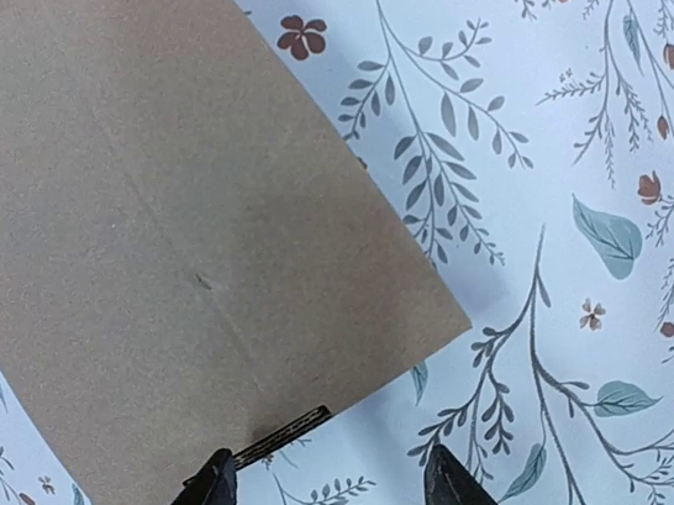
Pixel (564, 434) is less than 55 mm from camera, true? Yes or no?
No
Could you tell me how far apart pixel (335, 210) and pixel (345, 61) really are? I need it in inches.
It's about 2.4 in.
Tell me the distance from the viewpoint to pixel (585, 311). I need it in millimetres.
The camera is 123 mm from pixel (585, 311).
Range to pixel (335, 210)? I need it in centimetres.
Close to 9.1 cm.
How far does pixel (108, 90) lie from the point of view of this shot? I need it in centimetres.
Looks like 9.3 cm.
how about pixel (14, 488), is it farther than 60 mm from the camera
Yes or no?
Yes
